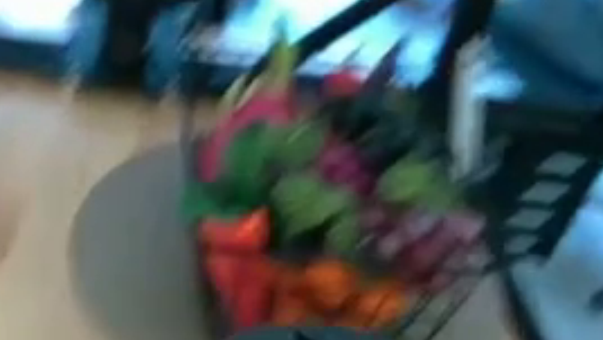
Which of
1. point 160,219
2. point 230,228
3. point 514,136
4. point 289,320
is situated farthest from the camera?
point 514,136

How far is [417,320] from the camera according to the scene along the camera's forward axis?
1.827 ft

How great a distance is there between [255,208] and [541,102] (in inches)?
22.84

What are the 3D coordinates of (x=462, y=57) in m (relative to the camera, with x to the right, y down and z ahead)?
(0.175, -0.122, 0.844)

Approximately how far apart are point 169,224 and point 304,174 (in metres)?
0.171

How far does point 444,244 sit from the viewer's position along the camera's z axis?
52.2 cm

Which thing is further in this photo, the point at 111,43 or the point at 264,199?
the point at 111,43

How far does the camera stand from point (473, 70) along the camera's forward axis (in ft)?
2.747

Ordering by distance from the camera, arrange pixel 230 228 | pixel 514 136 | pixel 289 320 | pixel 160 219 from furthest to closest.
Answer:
pixel 514 136, pixel 160 219, pixel 289 320, pixel 230 228

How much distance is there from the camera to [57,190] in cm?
64.0

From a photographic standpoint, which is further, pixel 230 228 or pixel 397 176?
pixel 397 176

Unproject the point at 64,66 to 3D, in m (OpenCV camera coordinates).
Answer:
(-0.268, -0.116, 0.808)

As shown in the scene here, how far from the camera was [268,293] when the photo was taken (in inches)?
19.81

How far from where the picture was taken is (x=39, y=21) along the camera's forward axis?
2.835ft

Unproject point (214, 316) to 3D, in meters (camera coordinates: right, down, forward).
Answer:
(-0.066, 0.111, 0.542)

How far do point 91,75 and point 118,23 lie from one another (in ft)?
0.216

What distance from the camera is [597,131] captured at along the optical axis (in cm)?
96.9

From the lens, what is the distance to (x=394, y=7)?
32.59 inches

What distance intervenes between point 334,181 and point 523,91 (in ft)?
1.627

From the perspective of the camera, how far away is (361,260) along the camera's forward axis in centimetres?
50.8

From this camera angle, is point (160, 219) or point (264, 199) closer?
point (264, 199)

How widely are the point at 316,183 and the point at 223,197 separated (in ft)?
0.214

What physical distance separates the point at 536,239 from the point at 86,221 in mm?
643
